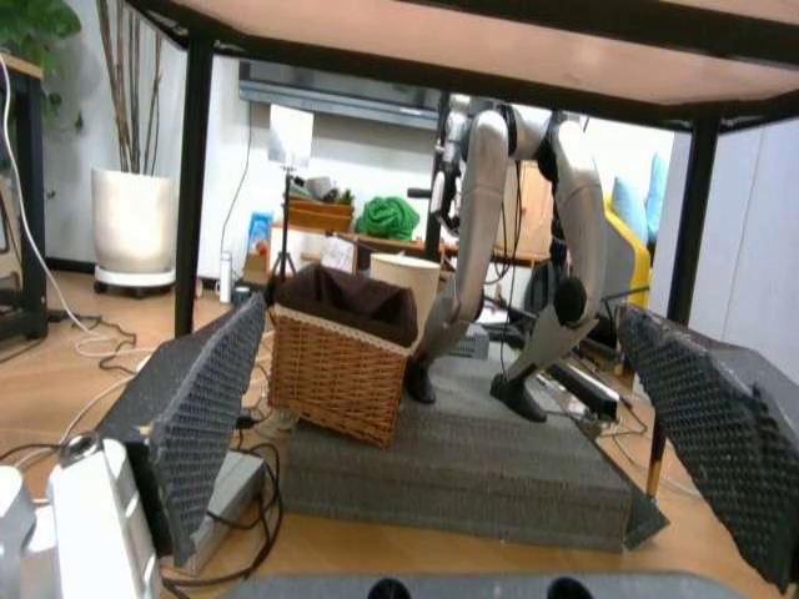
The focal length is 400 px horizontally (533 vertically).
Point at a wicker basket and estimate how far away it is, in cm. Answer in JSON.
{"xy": [337, 374], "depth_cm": 89.6}
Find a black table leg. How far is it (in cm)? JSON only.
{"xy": [201, 46], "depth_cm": 81.4}
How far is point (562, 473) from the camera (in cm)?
91.1
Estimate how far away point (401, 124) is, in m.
2.48
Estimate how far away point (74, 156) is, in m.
2.38
